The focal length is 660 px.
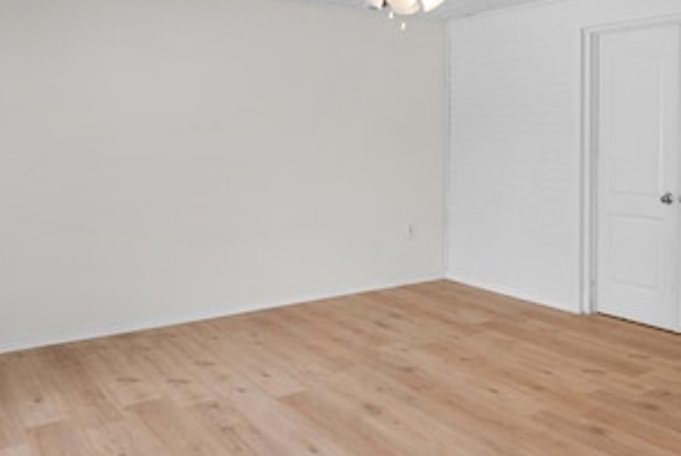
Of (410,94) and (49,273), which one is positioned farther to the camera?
(410,94)

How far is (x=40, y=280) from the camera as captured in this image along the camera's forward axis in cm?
498

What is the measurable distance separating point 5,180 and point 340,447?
9.80 ft

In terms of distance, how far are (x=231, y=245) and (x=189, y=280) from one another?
1.29ft

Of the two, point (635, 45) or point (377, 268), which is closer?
point (635, 45)

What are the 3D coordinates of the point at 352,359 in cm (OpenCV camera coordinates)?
(11, 82, 434)

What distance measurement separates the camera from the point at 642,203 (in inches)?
183

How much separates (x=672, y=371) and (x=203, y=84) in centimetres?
392

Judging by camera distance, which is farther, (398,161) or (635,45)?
(398,161)

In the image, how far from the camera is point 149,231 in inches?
207

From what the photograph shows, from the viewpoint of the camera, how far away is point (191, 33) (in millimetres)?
5202

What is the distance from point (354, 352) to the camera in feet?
14.7

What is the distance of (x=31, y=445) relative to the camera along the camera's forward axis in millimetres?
3473

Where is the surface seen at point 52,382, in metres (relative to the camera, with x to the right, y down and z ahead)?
(-1.56, 0.85, 4.30)

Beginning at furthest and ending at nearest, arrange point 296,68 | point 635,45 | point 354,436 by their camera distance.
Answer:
1. point 296,68
2. point 635,45
3. point 354,436

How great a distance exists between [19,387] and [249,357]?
1.22m

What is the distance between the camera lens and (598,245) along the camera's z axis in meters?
5.02

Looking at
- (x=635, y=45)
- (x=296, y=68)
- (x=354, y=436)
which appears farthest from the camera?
(x=296, y=68)

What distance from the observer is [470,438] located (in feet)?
10.3

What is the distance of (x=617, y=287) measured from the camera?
490cm

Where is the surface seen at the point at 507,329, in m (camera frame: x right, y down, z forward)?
(1.25, 0.74, 4.76)

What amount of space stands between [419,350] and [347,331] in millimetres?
690

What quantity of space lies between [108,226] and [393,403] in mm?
2598
